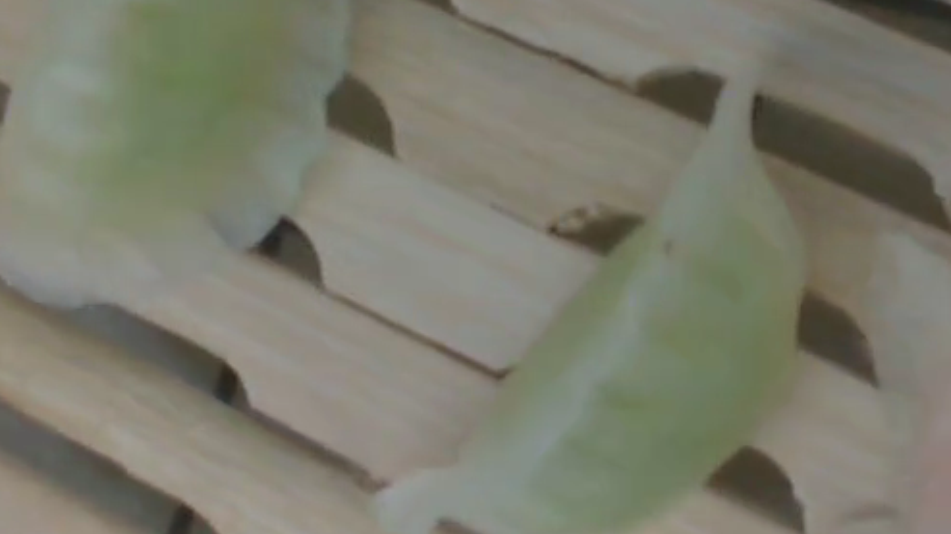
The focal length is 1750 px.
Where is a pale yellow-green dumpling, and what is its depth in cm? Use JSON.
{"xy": [164, 137], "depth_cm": 15.6}
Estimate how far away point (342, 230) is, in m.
0.159
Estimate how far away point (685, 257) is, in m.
0.142
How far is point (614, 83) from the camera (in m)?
0.155
